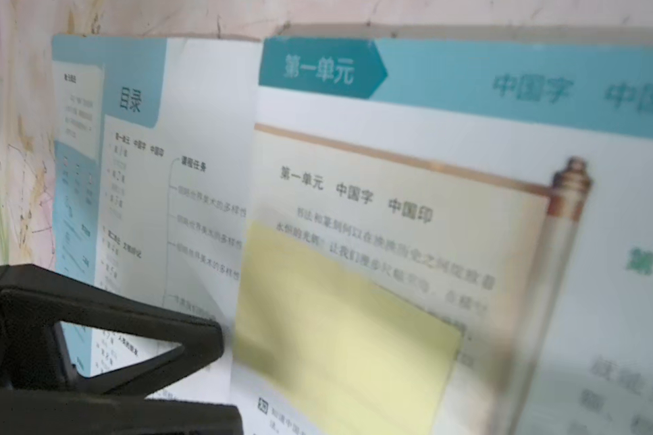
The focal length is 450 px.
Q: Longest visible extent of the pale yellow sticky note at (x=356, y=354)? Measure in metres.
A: Approximately 0.076 m.
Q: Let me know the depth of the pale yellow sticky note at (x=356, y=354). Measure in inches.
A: Approximately 5.3 in.
